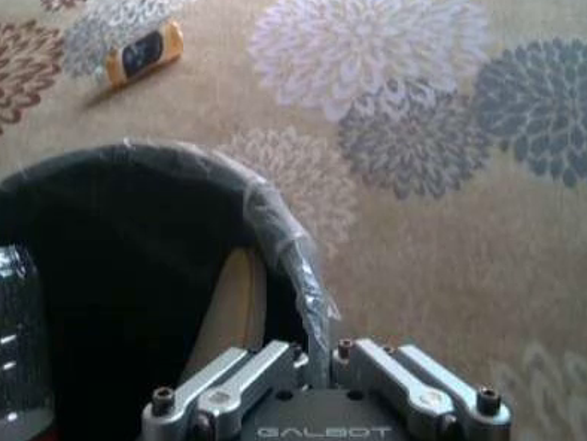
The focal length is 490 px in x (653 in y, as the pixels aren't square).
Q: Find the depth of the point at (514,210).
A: 78.9 cm
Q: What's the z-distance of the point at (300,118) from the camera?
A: 99.8 cm
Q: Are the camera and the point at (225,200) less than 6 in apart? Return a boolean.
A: false
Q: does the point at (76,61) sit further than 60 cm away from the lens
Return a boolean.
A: true
